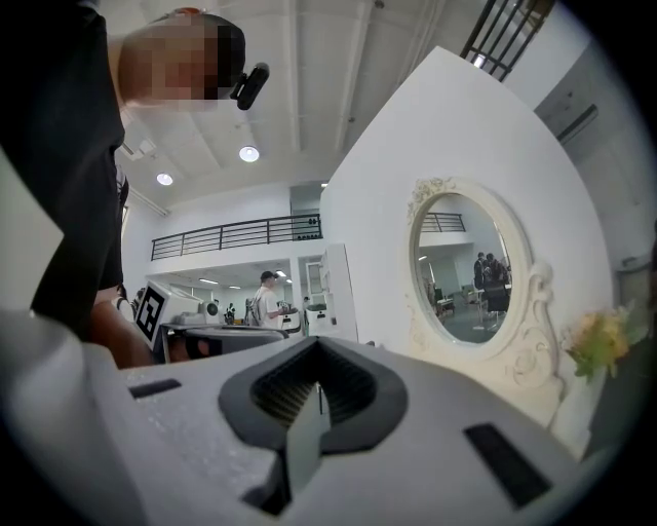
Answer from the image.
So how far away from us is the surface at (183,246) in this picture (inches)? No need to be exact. 165 in, roughly.
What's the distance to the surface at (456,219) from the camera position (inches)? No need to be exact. I'd say 18 in.
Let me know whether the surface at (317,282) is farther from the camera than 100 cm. yep
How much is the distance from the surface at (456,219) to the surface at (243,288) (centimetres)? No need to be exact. They're about 626 cm apart.
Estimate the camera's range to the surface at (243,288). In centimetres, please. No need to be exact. It's about 550 cm away.
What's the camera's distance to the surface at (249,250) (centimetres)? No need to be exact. About 427 cm from the camera.
